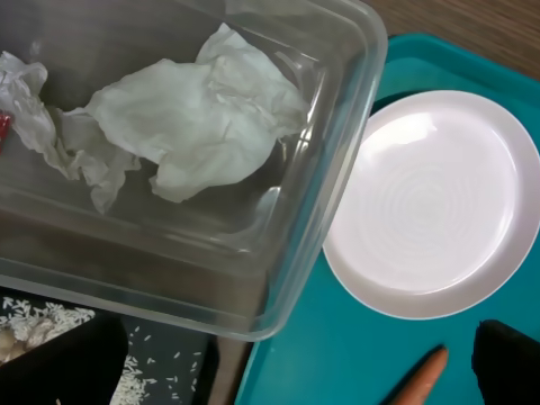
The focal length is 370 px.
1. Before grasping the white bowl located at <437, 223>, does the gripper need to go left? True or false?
False
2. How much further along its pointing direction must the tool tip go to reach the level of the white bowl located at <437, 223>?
The axial distance from the jaws to the white bowl located at <437, 223> is 0.20 m.
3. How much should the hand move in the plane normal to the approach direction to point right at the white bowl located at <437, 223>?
To line the gripper up with the white bowl located at <437, 223> in its own frame, it should move 0.11 m to the right and 0.08 m down.
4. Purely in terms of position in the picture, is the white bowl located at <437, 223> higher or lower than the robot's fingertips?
In the picture, the white bowl located at <437, 223> appears higher than the robot's fingertips.
